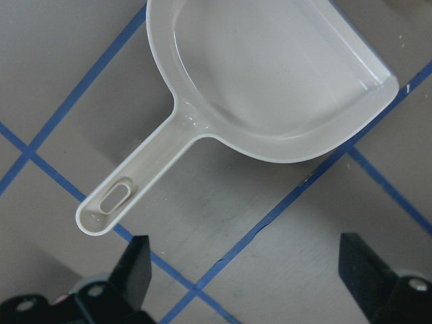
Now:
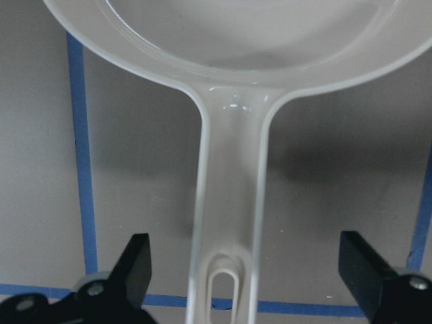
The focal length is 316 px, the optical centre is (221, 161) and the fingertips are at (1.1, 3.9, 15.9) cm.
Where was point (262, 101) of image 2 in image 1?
[204, 127]
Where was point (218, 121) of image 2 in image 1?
[178, 119]
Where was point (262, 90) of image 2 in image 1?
[208, 122]
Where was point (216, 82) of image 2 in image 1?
[193, 102]
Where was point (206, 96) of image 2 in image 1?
[181, 104]
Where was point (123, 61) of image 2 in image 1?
[157, 59]
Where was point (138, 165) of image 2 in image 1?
[118, 106]
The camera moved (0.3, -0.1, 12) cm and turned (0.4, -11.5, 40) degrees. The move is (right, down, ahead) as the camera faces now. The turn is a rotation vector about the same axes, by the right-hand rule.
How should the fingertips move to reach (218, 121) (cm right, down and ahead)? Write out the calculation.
In image 1: (178, 119)
Lens distortion: small
With the camera's turn undone = (178, 119) rotated by (-0.4, 11.5, -40) degrees = (221, 137)
Parallax in y = 137 − 121 = 16 px
Pixels from centre = 137 − 161 = -24 px
Depth = (focal length × move down − pixels from centre × move ahead) / parallax = (316 × (-0.1) − (-24) × 12) / 16 = (-31.6 − (-288)) / 16 = 256.4 / 16 = 16.0 cm
Right of the camera = (x − centre x) × depth / focal length = (218 − 221) × 16.0 / 316 = -0.2 cm
Down from the camera = (y − centre y) × depth / focal length = (121 − 161) × 16.0 / 316 = -2.0 cm
From the fingertips = (right, down, depth) − fingertips = (-0.2, -2.0, 16.0) − (1.1, 3.9, 15.9) = (-1.3, -5.9, 0.1) cm
Between the fingers? no
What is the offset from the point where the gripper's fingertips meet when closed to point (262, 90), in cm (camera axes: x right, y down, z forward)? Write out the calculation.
In image 1: (208, 122)
Lens distortion: small
With the camera's turn undone = (208, 122) rotated by (-0.4, 11.5, -40) degrees = (245, 120)
Parallax in y = 120 − 90 = 30 px
Pixels from centre = 120 − 161 = -41 px
Depth = (focal length × move down − pixels from centre × move ahead) / parallax = (316 × (-0.1) − (-41) × 12) / 30 = (-31.6 − (-492)) / 30 = 460.4 / 30 = 15.3 cm
Right of the camera = (x − centre x) × depth / focal length = (262 − 221) × 15.3 / 316 = 2.0 cm
Down from the camera = (y − centre y) × depth / focal length = (90 − 161) × 15.3 / 316 = -3.4 cm
From the fingertips = (right, down, depth) − fingertips = (2.0, -3.4, 15.3) − (1.1, 3.9, 15.9) = (0.9, -7.3, -0.6) cm
Between the fingers? no
